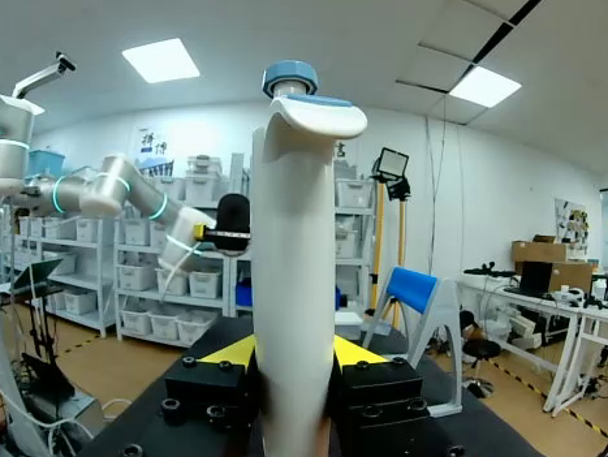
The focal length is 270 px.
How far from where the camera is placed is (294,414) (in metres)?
0.077

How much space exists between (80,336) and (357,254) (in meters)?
2.997

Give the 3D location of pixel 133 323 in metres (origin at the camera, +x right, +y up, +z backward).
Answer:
(-1.589, -0.875, -2.093)

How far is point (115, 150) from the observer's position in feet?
9.039

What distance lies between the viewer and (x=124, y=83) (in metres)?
2.165

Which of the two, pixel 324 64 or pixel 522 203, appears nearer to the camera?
pixel 324 64

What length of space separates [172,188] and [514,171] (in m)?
4.150

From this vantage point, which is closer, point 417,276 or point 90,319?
point 417,276

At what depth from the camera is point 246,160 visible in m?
2.778

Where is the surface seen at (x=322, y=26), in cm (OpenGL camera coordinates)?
(14.5, 148.8, -162.4)

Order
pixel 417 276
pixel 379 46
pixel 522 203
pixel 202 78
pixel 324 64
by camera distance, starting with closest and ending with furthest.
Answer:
pixel 417 276, pixel 379 46, pixel 324 64, pixel 202 78, pixel 522 203

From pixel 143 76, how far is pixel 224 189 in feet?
4.845

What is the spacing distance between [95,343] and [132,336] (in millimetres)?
427

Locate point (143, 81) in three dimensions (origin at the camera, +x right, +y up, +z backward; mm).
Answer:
(-1643, 1552, -2200)

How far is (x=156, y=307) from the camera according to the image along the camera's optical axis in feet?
7.690

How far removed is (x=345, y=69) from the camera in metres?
2.186

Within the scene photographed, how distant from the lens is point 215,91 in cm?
260.4

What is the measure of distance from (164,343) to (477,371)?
2.729 m

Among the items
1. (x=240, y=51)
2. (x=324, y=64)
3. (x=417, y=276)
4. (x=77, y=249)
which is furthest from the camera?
(x=77, y=249)

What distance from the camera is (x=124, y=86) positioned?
2.213m

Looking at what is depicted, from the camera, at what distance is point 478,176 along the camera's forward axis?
2864 mm

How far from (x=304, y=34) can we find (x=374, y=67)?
0.725 metres

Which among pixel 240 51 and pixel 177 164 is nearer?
pixel 240 51
